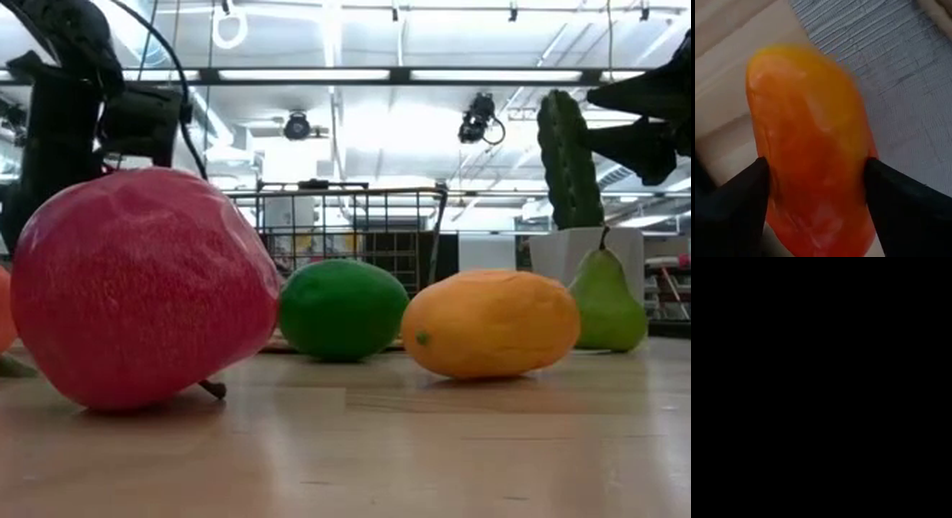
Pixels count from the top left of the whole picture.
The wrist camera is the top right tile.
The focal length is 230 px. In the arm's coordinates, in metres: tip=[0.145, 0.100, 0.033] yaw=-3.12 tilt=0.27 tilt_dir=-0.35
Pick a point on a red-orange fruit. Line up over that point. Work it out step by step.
Red-orange fruit: at (813, 143)
Where the gripper would land: (818, 171)
Gap right in the picture ≈ -0.001 m
Gap up in the picture ≈ 0.017 m
Picture right, in the arm's axes = (cos(yaw), sin(yaw)) = (cos(-3.12), sin(-3.12)) = (-1.000, -0.022)
Picture up, in the arm's axes = (-sin(yaw), cos(yaw)) = (0.022, -1.000)
Move = gap right * picture right + gap up * picture up = -0.001 * (-1.000, -0.022) + 0.017 * (0.022, -1.000) = (0.001, -0.017) m
Goal = tip + move = (0.145, 0.100) + (0.001, -0.017) = (0.146, 0.083) m
Distance to move = sqrt(0.001^2 + (-0.017)^2) = 0.017 m
Lined up to begin with (within 0.02 m)? 0.017 < 0.02, so yes
